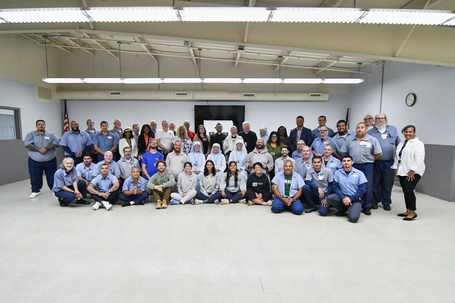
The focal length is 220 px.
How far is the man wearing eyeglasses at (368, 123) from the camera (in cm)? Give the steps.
Opposite edges: (368, 114), (368, 129)
True size ~ 33.5 cm
Size in pixels = 129 - 114 = 15 px
Depth = focal length * true size / size in pixels = 220 * 33.5 / 15 = 491.3 cm
